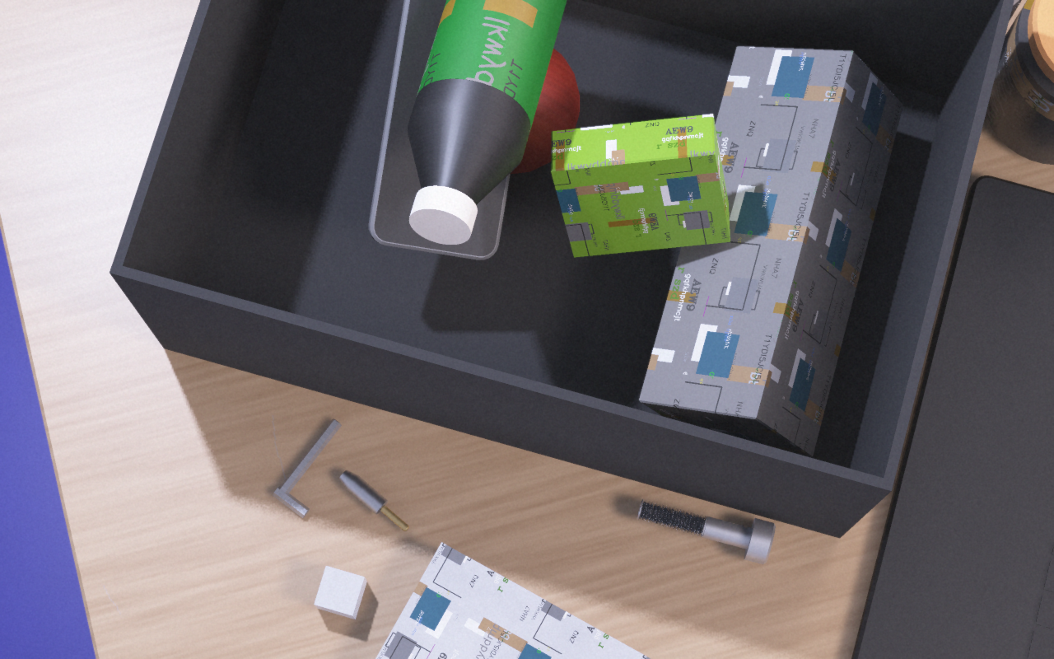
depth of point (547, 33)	110.3 centimeters
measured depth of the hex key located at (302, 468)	121.1 centimeters
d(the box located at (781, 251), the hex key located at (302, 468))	28.2 centimeters
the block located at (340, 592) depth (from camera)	118.1 centimeters
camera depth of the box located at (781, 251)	114.9 centimeters
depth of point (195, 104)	112.4 centimeters
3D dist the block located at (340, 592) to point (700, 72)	35.2 centimeters
